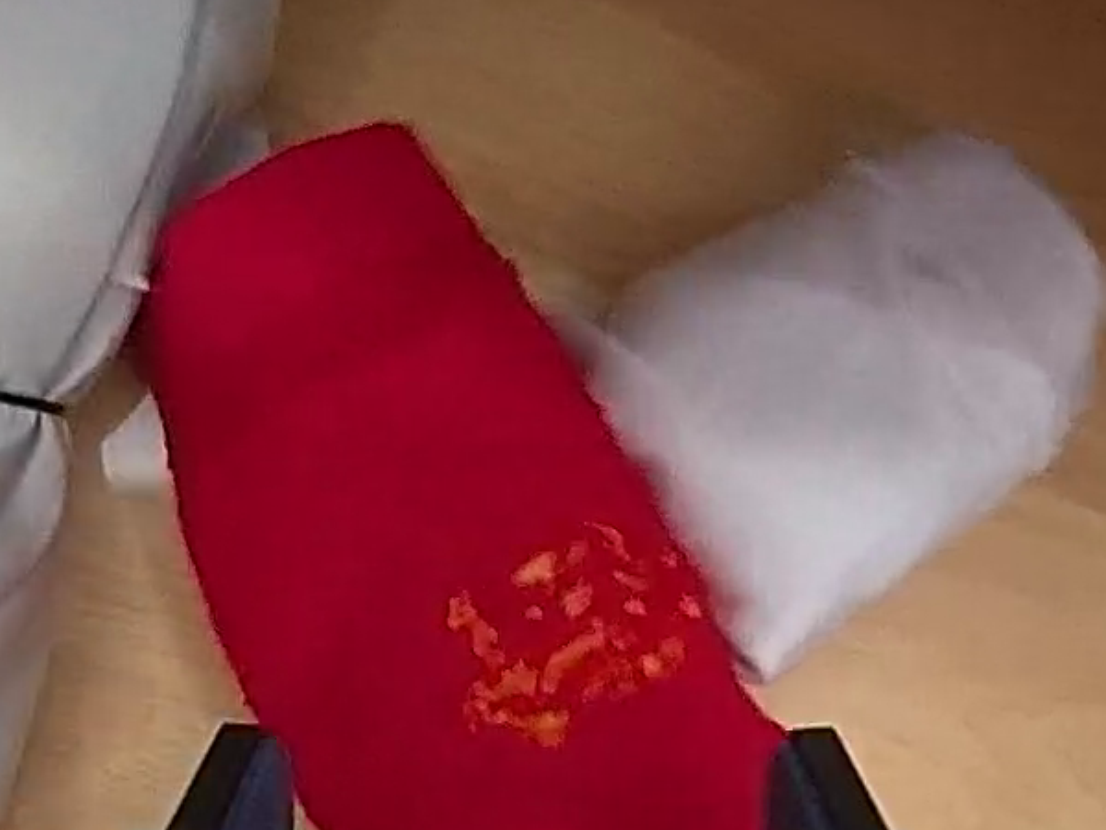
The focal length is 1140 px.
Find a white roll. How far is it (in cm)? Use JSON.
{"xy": [858, 391], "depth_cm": 16.2}
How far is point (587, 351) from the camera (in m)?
0.17
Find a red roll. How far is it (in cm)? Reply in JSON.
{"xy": [470, 576], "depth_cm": 14.2}
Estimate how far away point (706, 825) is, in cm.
14.8
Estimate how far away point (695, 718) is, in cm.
14.8
